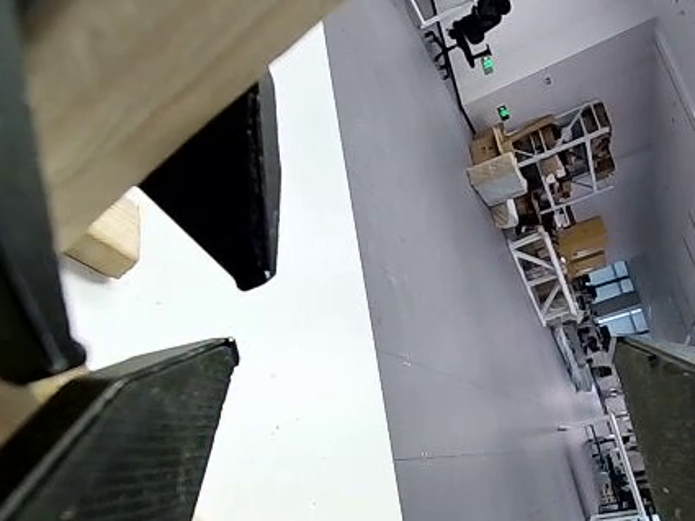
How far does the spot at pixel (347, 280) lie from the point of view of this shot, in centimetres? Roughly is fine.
Roughly 46 cm.
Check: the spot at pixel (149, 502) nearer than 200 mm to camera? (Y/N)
Y
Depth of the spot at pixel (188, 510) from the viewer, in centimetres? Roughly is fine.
I'd say 8 cm.
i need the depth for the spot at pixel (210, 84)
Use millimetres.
The camera is 83 mm from the spot at pixel (210, 84).
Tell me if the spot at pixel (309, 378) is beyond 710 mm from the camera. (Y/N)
N
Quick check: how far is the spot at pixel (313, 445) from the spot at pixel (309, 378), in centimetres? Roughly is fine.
It comes to 5 cm.
